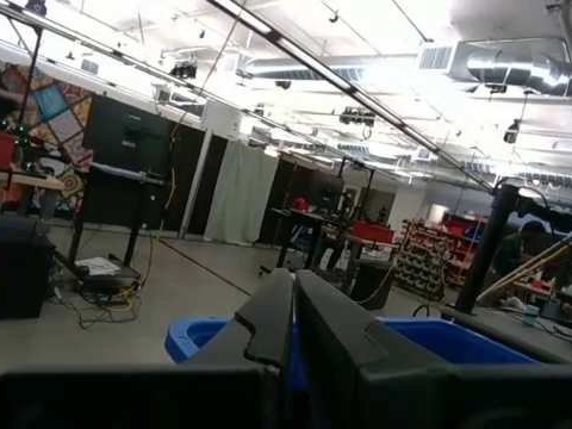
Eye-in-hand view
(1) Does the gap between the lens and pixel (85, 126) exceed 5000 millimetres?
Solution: no
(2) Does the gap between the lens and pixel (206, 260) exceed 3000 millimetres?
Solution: yes
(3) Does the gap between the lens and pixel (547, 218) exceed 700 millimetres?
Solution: yes
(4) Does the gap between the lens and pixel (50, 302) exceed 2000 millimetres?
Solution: yes
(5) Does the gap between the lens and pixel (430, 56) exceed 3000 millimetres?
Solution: yes
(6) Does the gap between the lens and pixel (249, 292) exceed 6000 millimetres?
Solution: no
